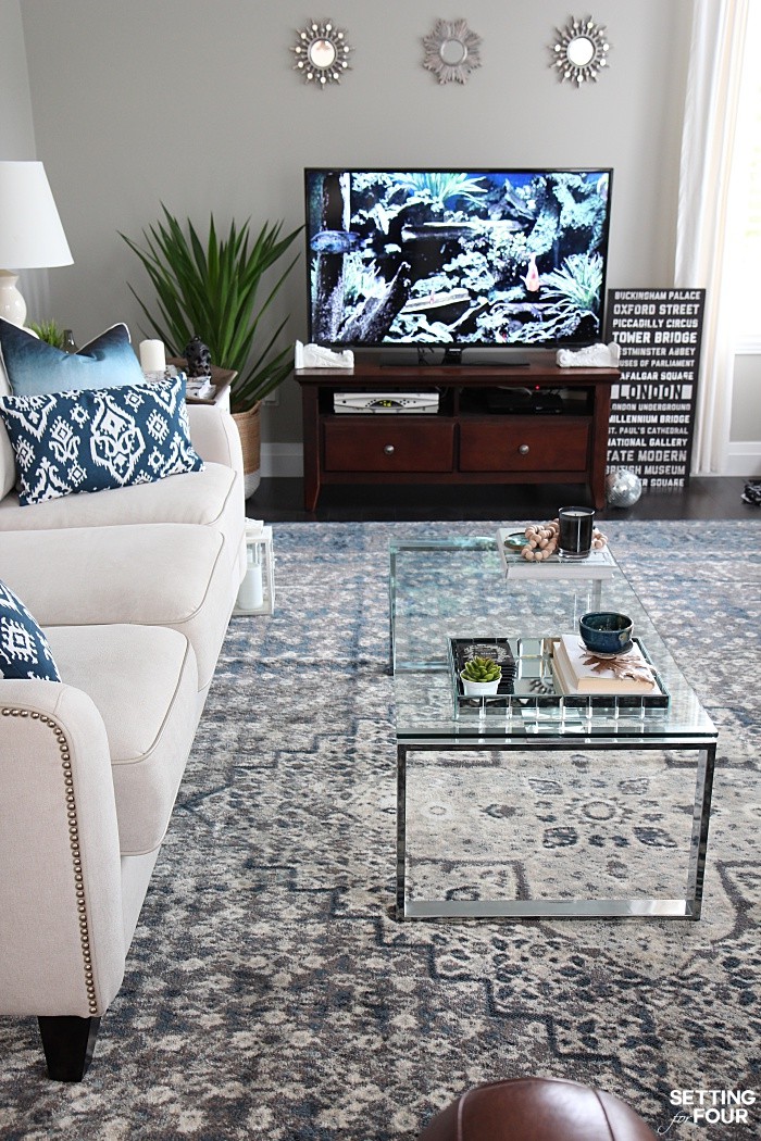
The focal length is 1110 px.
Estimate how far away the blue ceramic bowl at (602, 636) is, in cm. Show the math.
Endpoints: (579, 632), (632, 632)
Physical span ~ 10.8 cm
Span in the image = 632 - 579 = 53 px
Depth = focal length * physical span / span in the image = 1110 * 10.8 / 53 = 226.2 cm
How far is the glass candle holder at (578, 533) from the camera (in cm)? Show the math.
Endpoints: (575, 507), (575, 560)
Physical span ~ 13.4 cm
Span in the image = 560 - 507 = 53 px
Depth = focal length * physical span / span in the image = 1110 * 13.4 / 53 = 280.6 cm
